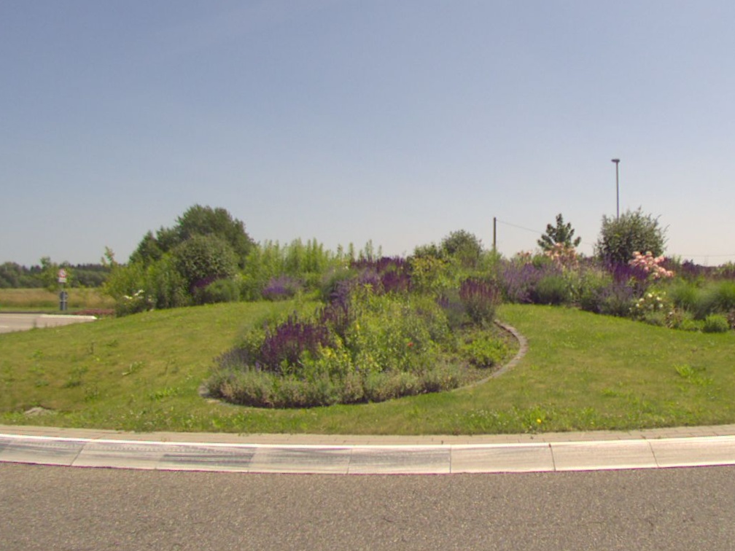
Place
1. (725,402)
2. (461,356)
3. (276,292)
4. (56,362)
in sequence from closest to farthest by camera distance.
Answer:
(725,402)
(461,356)
(56,362)
(276,292)

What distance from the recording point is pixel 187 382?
9149 millimetres

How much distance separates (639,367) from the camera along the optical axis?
831cm

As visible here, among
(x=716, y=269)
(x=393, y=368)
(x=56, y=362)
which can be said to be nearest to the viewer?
(x=393, y=368)

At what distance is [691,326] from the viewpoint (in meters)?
10.5

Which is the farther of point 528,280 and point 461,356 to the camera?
point 528,280

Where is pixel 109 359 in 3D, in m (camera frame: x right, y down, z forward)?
(-3.81, 1.22, 11.32)

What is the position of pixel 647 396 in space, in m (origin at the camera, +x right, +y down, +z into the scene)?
(2.77, 1.17, 6.94)

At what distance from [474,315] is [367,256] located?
9089mm

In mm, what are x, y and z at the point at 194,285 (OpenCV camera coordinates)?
(-4243, 243, 18628)

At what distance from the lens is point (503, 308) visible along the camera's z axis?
11640mm

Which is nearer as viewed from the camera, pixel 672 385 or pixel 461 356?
pixel 672 385

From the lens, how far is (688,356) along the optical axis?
8.84 meters

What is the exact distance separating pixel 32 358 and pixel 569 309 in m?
8.88

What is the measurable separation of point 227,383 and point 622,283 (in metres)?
7.35

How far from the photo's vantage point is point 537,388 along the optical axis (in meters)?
7.53

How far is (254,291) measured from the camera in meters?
18.6

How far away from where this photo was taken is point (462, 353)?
9309mm

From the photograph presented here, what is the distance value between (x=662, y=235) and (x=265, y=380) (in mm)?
12068

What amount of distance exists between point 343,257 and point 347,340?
12.3m

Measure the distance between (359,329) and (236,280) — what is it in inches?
433

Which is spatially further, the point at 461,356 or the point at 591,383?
the point at 461,356

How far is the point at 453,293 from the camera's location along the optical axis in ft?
39.3
